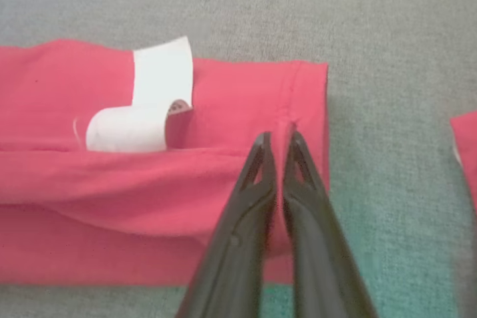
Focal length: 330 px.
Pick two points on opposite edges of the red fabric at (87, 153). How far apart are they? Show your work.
Actual size ≈ 10.5 cm
Edges: (87, 44), (87, 283)
Size in pixels = 283 − 44 = 239 px
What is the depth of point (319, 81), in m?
0.12
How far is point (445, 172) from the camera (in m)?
0.15
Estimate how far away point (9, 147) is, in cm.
11.8
